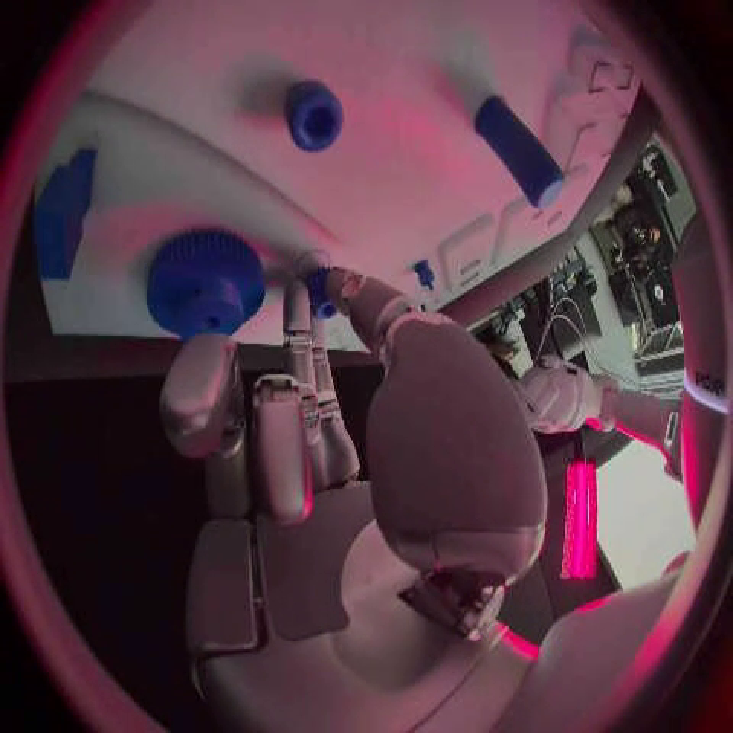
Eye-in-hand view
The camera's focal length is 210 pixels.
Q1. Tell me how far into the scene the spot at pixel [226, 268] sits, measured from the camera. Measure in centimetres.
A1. 8 cm

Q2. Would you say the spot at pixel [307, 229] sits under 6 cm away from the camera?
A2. no

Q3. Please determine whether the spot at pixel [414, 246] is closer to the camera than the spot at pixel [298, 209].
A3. no

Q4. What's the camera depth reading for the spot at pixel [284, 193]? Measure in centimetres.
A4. 7 cm

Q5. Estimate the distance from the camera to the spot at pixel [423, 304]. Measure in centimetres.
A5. 28 cm

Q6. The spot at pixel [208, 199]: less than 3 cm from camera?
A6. no

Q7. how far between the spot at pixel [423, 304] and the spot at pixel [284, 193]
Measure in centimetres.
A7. 24 cm

